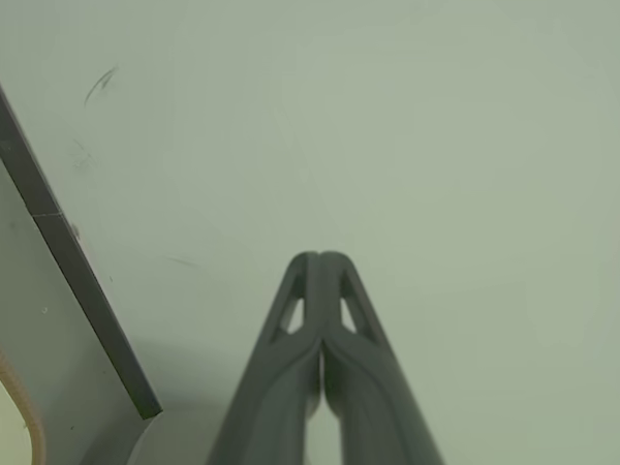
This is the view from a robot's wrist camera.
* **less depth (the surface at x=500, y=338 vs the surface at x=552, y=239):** The surface at x=552, y=239.
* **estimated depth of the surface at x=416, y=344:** 72.5 cm.
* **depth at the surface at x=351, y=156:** 57.2 cm.
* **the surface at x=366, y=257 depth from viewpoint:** 64.7 cm.
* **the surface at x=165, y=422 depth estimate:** 71.3 cm.
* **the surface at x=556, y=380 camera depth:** 72.2 cm.
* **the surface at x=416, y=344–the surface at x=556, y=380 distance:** 20.9 cm.
